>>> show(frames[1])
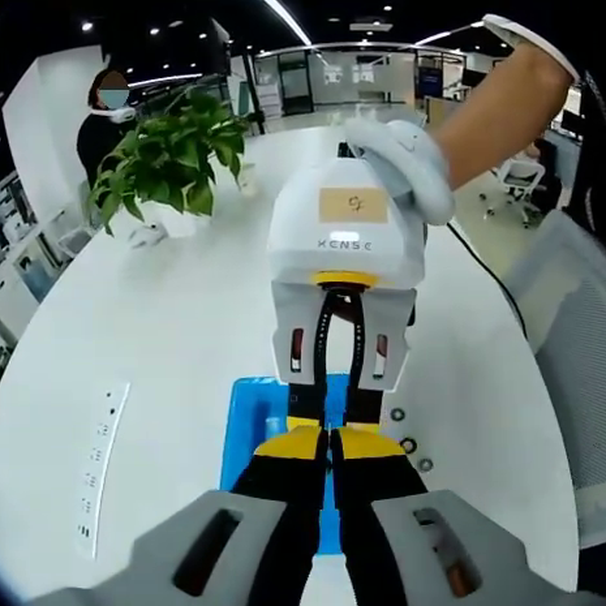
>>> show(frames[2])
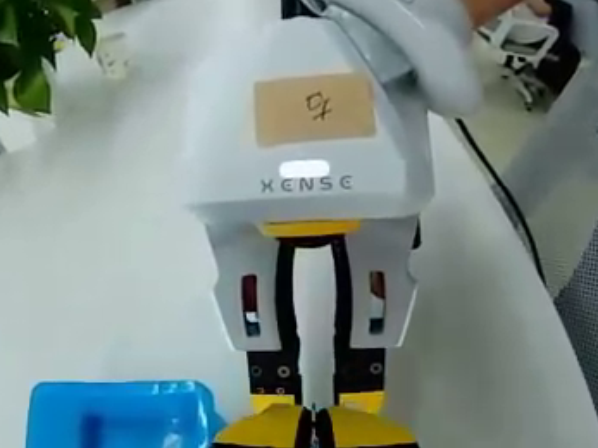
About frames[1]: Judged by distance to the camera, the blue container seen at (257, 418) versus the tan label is farther.
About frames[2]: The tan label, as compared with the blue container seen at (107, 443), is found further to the right in the image.
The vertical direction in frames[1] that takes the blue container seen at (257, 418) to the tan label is up.
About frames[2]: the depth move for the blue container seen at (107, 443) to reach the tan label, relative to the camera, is closer
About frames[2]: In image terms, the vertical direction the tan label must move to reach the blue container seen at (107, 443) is down.
